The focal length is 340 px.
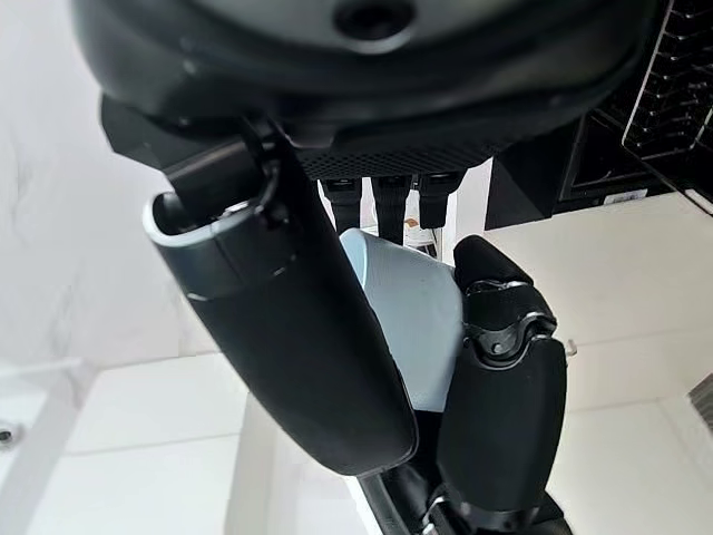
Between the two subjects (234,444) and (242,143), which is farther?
(234,444)

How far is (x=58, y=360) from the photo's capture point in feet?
3.49

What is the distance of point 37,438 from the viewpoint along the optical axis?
3.122 ft

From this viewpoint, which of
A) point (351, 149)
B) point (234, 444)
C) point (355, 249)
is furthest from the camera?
point (234, 444)

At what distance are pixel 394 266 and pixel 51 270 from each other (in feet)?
3.43

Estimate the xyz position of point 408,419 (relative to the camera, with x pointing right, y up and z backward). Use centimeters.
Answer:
(1.4, -3.7, -8.9)

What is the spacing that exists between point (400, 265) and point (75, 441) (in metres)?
1.20

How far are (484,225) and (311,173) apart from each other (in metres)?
0.44

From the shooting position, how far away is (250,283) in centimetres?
6.1

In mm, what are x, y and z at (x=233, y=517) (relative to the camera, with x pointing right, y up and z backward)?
(-272, -538, -760)

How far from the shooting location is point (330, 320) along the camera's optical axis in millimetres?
68

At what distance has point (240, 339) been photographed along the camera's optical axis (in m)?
0.07

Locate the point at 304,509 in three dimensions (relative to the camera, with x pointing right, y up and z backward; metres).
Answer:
(-0.126, -0.587, -0.857)

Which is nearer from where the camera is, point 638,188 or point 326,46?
point 326,46

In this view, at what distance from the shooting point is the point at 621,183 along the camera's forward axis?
454 millimetres

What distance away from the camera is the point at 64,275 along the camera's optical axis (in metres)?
0.85

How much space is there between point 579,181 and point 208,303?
20.52 inches

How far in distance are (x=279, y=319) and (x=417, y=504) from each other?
0.12 meters

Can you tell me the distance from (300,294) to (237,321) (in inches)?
0.52

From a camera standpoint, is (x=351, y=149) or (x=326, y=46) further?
(x=351, y=149)

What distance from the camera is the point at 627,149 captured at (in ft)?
1.40

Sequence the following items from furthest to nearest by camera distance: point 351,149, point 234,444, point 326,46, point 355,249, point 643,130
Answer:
1. point 234,444
2. point 643,130
3. point 355,249
4. point 351,149
5. point 326,46

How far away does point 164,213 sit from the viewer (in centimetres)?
6.0
